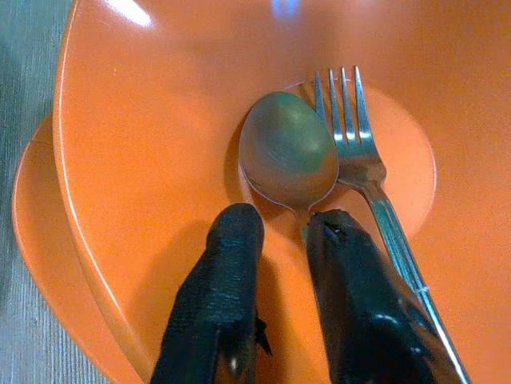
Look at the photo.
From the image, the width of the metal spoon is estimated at 1.8 inches.
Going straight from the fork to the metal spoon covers 1.5 inches.
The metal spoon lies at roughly 4.9 inches from the camera.
